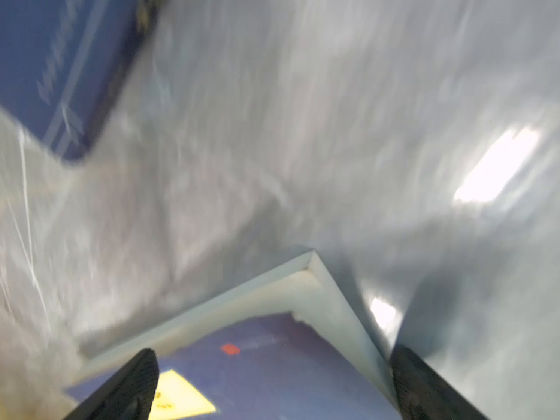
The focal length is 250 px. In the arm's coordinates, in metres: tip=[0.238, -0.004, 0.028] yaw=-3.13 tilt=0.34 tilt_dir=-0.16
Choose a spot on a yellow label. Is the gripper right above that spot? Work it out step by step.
Yellow label: at (178, 401)
Where the gripper would land: (283, 328)
Offset right in the picture ≈ -0.049 m
Offset up in the picture ≈ -0.045 m
Picture right, in the arm's axes = (cos(yaw), sin(yaw)) = (cos(-3.13), sin(-3.13)) = (-1.000, -0.012)
Picture up, in the arm's axes = (-sin(yaw), cos(yaw)) = (0.012, -1.000)
Move = offset right × picture right + offset up × picture up = -0.049 × (-1.000, -0.012) + (-0.045) × (0.012, -1.000) = (0.048, 0.046) m
Target = tip + move = (0.238, -0.004) + (0.048, 0.046) = (0.286, 0.042) m
Distance to move = √(0.048² + 0.046²) = 0.066 m
Lined up (within 0.02 m)? 0.066 ≥ 0.02, so no
